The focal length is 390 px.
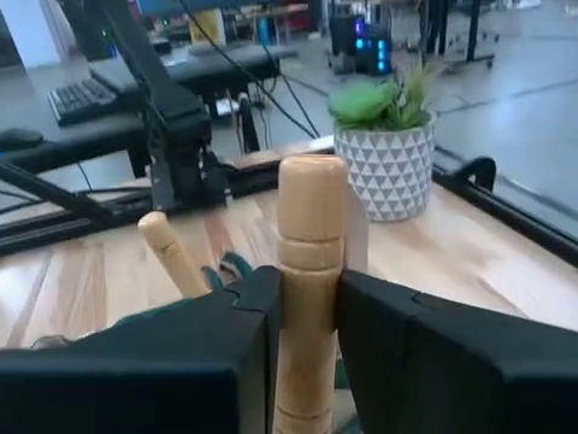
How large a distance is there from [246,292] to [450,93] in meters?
4.361

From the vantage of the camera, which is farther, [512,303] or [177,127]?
[177,127]

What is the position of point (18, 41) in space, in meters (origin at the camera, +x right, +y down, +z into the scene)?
(-3.011, -1.952, 4.195)

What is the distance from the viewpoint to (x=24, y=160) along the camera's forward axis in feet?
2.517

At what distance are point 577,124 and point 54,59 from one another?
521.4 cm

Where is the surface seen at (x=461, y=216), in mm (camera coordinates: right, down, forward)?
(228, -1, 526)

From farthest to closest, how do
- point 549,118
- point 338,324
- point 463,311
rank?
point 549,118 → point 338,324 → point 463,311

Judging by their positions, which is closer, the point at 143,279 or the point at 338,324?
the point at 338,324

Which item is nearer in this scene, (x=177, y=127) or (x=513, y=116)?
(x=177, y=127)

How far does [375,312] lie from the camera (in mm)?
74

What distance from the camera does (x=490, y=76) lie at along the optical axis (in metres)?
4.294

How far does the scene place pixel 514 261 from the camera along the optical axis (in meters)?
0.439

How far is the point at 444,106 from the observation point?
3640 millimetres

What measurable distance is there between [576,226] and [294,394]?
7.529 ft

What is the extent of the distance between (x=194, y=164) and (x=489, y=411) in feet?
1.929

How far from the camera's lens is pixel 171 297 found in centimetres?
44.3

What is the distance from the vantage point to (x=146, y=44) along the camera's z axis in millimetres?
576

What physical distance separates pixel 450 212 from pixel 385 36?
15.871 ft

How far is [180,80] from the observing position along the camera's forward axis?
92.5cm

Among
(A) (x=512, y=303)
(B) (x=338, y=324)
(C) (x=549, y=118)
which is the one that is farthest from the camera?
(C) (x=549, y=118)

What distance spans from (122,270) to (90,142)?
0.458 meters

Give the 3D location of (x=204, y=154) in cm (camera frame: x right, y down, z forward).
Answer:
(-13.5, -9.8, 61.7)

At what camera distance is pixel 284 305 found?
0.098 meters
